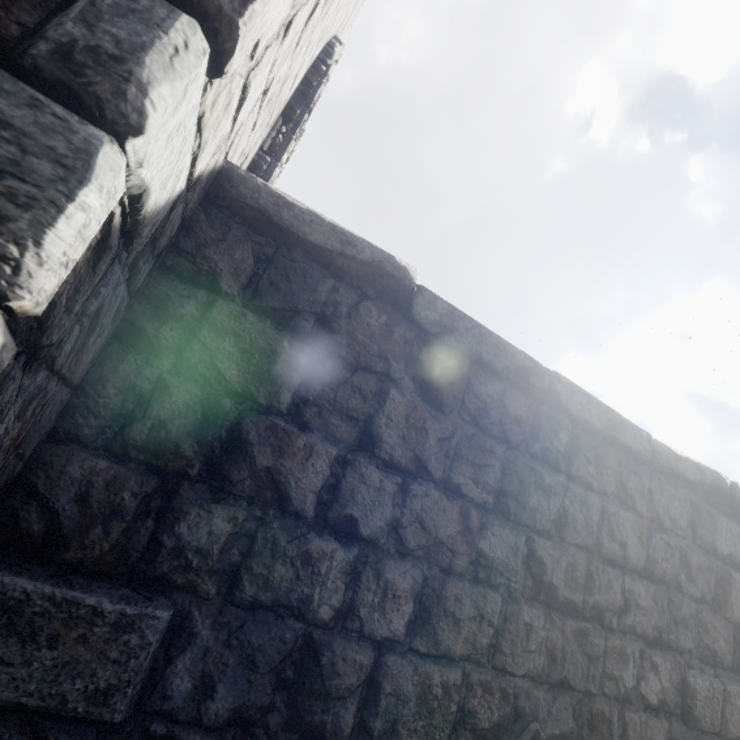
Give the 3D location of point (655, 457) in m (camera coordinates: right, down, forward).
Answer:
(2.35, 0.72, 3.33)

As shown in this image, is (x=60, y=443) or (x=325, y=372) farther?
(x=325, y=372)

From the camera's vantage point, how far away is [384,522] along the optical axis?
2217mm

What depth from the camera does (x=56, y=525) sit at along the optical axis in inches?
64.0

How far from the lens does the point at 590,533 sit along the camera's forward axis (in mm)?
2907

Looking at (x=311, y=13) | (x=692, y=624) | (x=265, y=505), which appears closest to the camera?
(x=265, y=505)

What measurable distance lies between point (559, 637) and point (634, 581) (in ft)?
2.86

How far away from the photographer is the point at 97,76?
822mm

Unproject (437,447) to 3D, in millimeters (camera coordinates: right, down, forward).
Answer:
(404, 450, 2442)

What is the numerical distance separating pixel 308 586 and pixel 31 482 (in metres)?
1.20

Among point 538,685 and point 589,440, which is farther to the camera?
point 589,440

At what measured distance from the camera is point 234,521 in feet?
6.23

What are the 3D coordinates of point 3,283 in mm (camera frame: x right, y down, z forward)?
(-620, -147, 734)

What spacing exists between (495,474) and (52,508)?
221 cm

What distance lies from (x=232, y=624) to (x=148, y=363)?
1.17m

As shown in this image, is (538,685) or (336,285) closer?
(336,285)

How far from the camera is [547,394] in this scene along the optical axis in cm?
292

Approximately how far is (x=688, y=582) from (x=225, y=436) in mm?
3824

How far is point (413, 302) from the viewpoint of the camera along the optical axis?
98.1 inches

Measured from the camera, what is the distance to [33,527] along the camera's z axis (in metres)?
1.60

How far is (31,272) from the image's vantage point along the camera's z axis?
0.77 m

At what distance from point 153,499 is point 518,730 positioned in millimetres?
2337

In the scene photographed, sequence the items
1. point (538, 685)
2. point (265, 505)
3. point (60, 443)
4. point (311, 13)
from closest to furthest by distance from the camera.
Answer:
point (60, 443)
point (265, 505)
point (311, 13)
point (538, 685)
